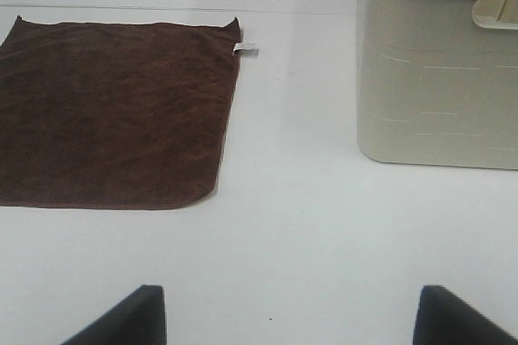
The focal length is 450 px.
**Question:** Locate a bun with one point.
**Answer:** No bun in this image.

